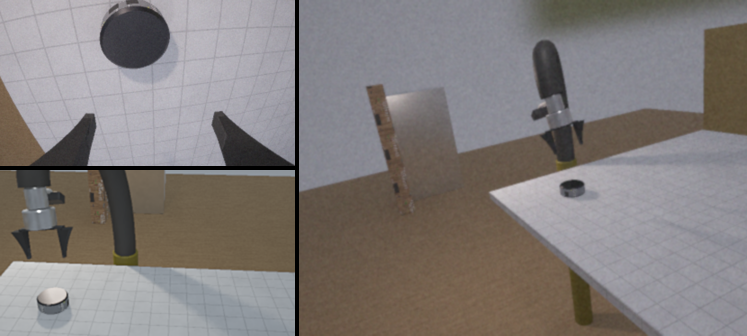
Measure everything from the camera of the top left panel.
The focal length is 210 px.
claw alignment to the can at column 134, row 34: 1.8 centimetres left and 3.4 centimetres up
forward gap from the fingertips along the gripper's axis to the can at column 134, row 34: 11.4 centimetres
